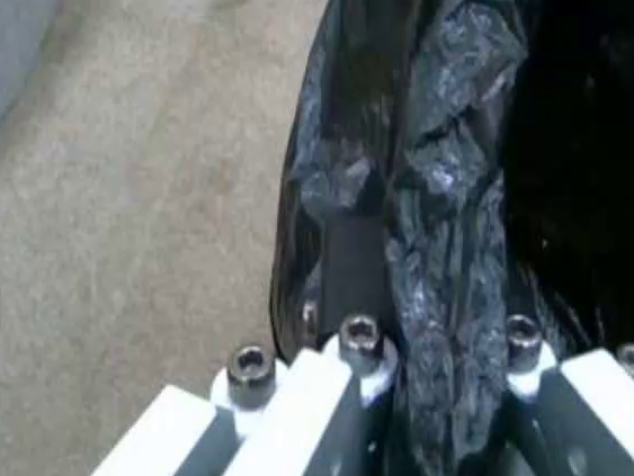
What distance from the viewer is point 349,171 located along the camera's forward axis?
0.429ft

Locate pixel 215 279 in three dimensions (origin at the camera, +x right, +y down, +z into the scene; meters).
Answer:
(-0.094, 0.029, 0.536)

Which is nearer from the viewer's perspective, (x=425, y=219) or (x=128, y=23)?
(x=425, y=219)

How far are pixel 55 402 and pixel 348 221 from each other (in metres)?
0.412

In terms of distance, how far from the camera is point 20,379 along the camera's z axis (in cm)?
45.6

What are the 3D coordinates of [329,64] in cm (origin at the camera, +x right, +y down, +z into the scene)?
(0.4, -3.5, 14.7)

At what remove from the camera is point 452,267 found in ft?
0.307

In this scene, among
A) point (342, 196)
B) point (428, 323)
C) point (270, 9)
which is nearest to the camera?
point (428, 323)

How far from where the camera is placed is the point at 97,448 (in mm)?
445

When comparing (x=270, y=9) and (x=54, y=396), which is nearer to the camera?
(x=54, y=396)

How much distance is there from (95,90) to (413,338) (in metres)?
0.591

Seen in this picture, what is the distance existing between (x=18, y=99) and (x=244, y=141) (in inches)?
8.99

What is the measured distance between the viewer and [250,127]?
2.077 ft

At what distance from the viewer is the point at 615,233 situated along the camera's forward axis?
220 millimetres

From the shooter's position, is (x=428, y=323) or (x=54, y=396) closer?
(x=428, y=323)

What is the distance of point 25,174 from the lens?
0.541 m

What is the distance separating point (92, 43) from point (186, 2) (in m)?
0.125

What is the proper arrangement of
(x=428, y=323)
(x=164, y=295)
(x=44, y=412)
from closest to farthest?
1. (x=428, y=323)
2. (x=44, y=412)
3. (x=164, y=295)

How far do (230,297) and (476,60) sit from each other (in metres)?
0.447

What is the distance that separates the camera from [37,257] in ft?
1.663

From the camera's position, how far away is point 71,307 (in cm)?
49.2

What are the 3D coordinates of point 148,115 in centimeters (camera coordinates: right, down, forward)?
(-18.0, -10.0, 60.9)

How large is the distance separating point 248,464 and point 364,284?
38 millimetres
